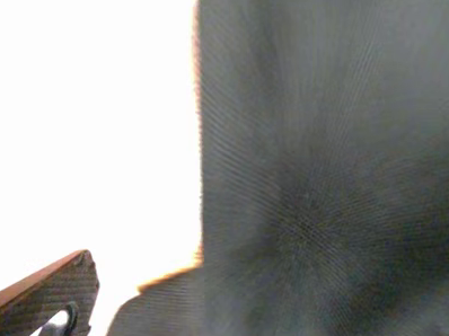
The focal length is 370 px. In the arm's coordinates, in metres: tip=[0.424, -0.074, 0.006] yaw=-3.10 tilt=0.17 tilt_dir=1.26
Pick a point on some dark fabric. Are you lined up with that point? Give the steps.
Dark fabric: pixel (417, 63)
Spot straight below the gripper: (275, 241)
Gap right in the picture ≈ 0.029 m
Gap up in the picture ≈ 0.052 m
Picture right, in the arm's axes = (cos(yaw), sin(yaw)) = (cos(-3.10), sin(-3.10)) = (-0.999, -0.042)
Picture up, in the arm's axes = (-sin(yaw), cos(yaw)) = (0.042, -0.999)
Move = gap right * picture right + gap up * picture up = 0.029 * (-0.999, -0.042) + 0.052 * (0.042, -0.999) = (-0.027, -0.053) m
Target = tip + move = (0.424, -0.074) + (-0.027, -0.053) = (0.397, -0.127) m
Distance to move = sqrt((-0.027)^2 + (-0.053)^2) = 0.059 m
Lined up (within 0.02 m)? 0.059 >= 0.02, so no
